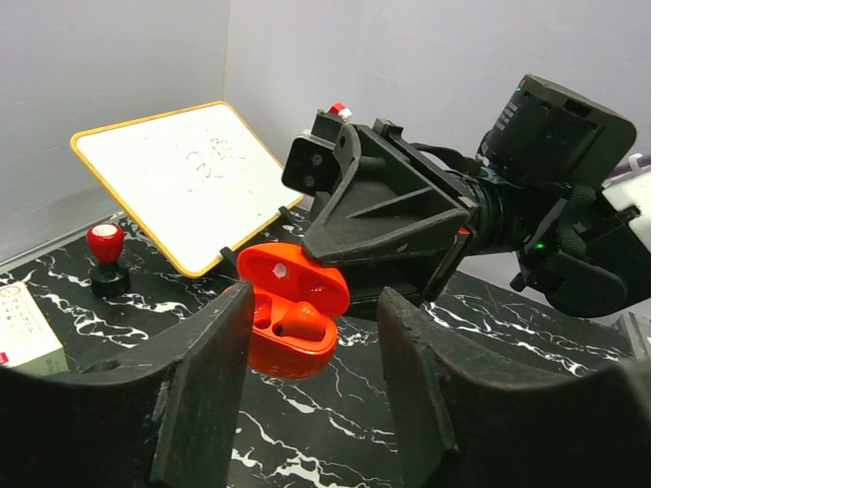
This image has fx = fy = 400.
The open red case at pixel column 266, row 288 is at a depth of 16.1 centimetres.
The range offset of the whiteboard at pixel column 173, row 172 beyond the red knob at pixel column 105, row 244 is 10.1 centimetres.
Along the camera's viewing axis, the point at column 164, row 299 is 45.4 centimetres out.
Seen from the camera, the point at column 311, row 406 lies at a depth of 37.2 centimetres.
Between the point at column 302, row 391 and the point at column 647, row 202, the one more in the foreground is the point at column 647, row 202.
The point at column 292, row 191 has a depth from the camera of 66.2 centimetres.
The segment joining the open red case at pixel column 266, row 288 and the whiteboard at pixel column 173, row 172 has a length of 40.2 centimetres.
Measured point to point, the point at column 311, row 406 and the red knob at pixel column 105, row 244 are 26.4 centimetres apart.
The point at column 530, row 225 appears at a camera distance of 27.1 centimetres.
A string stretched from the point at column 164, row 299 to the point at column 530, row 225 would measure 37.6 centimetres.
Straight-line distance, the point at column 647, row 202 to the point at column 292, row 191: 49.3 centimetres.
